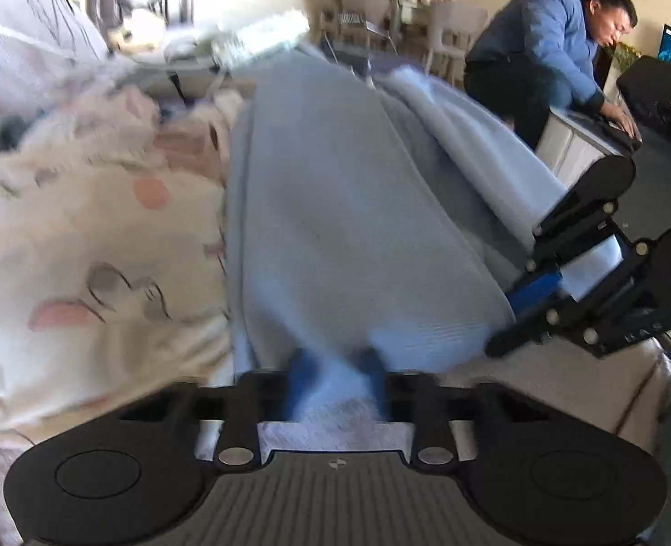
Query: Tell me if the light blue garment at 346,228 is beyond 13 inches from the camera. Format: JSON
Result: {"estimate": false}
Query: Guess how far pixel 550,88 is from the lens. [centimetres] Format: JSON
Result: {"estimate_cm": 69.3}
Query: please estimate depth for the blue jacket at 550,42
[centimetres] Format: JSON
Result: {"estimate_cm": 67.1}
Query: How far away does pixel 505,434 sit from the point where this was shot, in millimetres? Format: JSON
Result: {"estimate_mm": 60}
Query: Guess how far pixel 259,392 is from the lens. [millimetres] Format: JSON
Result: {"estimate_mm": 90}
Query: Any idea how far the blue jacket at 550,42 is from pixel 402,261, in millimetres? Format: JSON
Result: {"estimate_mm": 1034}
